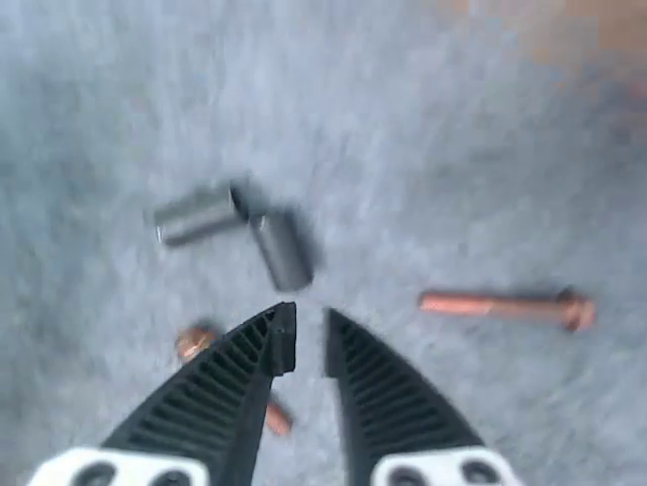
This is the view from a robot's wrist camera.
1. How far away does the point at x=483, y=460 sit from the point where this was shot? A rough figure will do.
That's 8 cm.
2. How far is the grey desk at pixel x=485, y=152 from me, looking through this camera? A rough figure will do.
The grey desk at pixel x=485, y=152 sits about 19 cm away.
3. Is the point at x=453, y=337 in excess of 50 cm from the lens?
No
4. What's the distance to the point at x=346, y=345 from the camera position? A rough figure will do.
The depth is 11 cm.
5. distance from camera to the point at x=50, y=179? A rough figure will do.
Close to 19 cm.
